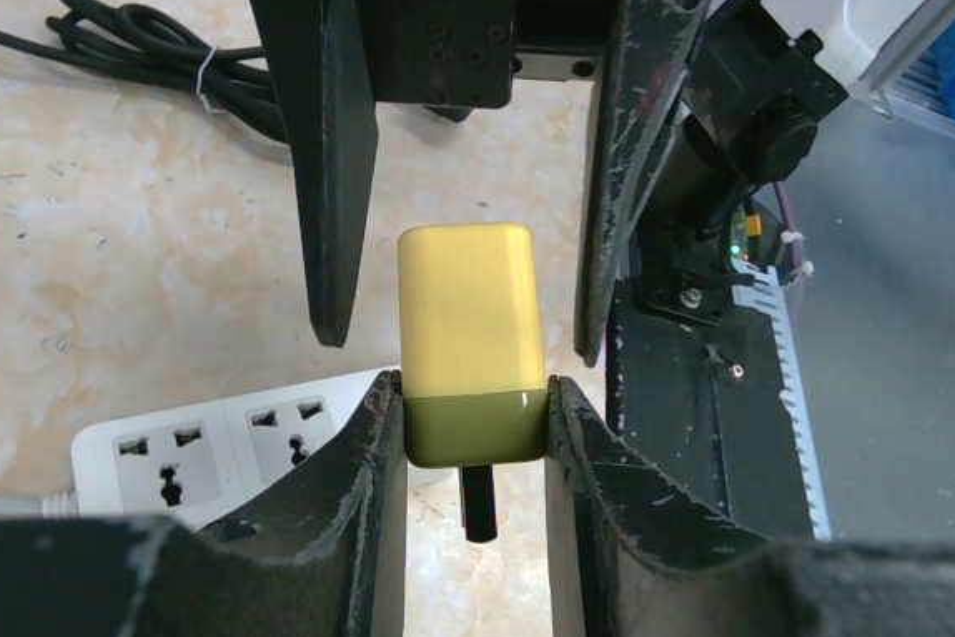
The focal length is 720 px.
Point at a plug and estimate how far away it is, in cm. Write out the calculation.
Location: (470, 320)
Endpoints: (469, 223), (480, 542)
Size in pixels = √((480 - 469)² + (542 - 223)²) = 319 px
Real size ≈ 6.3 cm
Depth = focal length · real size / size in pixels = 720 · 6.3 / 319 = 14.2 cm
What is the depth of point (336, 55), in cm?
15.0
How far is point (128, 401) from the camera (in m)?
0.310
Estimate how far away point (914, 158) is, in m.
0.683
